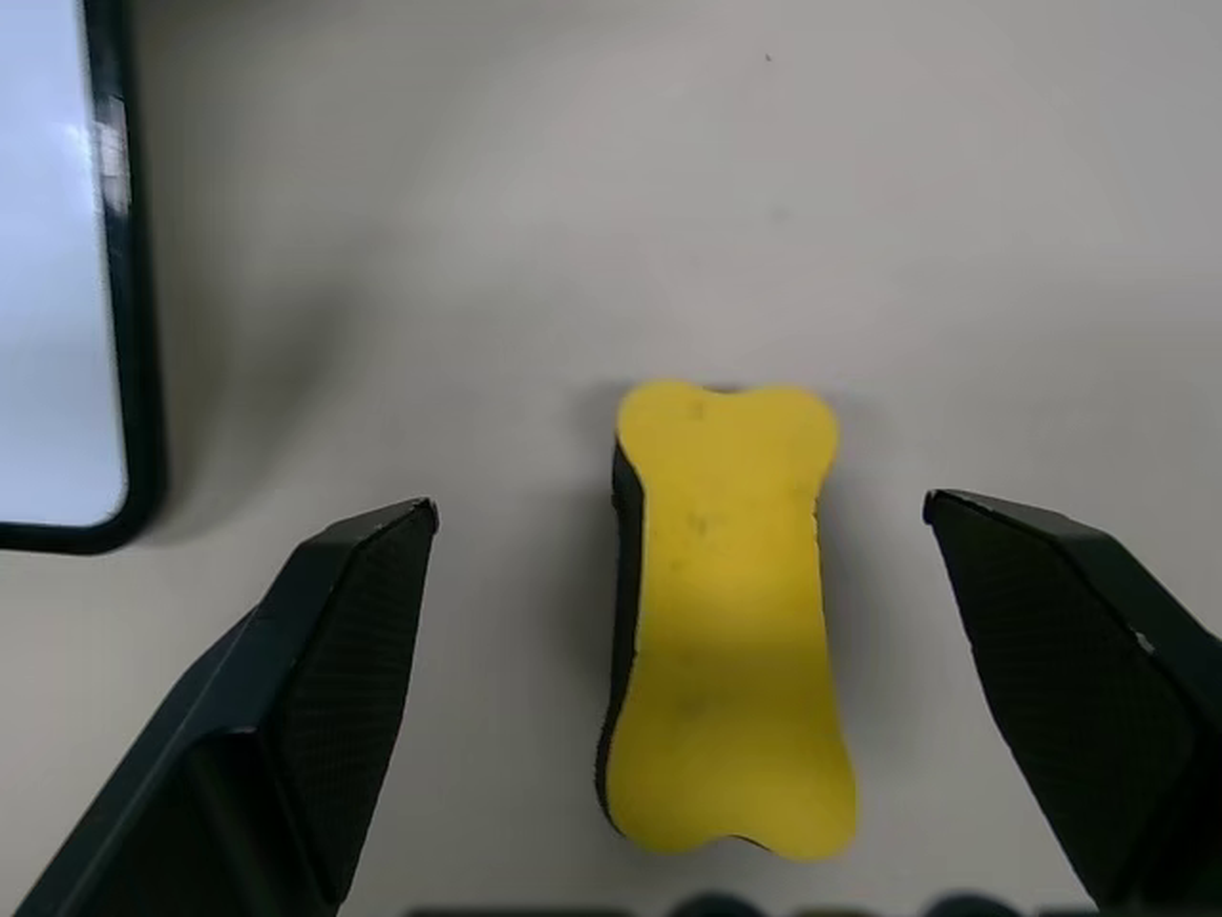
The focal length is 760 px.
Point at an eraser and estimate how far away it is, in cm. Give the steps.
Pixel: (732, 610)
Edge pixels: (725, 836), (743, 390)
Apparent size = sqrt((743 - 725)^2 + (836 - 390)^2) = 446 px
Physical size ≈ 6.6 cm
Depth = focal length * physical size / apparent size = 760 * 6.6 / 446 = 11.2 cm
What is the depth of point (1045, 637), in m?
0.077
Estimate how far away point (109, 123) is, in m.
0.100
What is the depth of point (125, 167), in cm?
10.3
